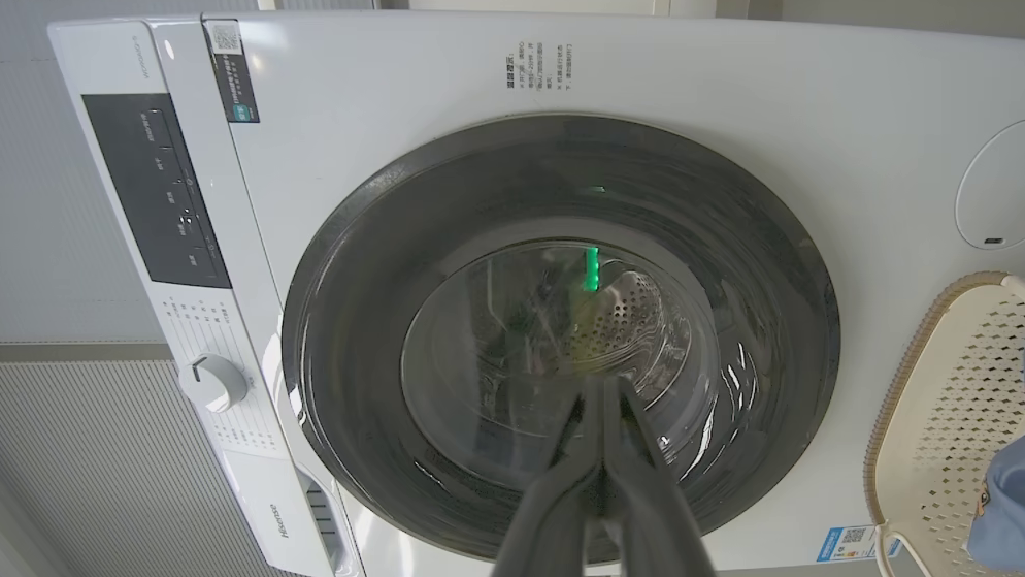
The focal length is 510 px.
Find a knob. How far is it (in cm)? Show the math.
Position in the image: (213, 383)
Opposite edges: (195, 359), (231, 406)
Span in the image = sqrt((231 - 195)^2 + (406 - 359)^2) = 59 px
Actual span: about 5.0 cm
Depth = focal length * actual span / span in the image = 510 * 5.0 / 59 = 43.2 cm
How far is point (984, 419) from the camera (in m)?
0.47
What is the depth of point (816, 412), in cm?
44.5
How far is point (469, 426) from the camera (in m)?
0.51
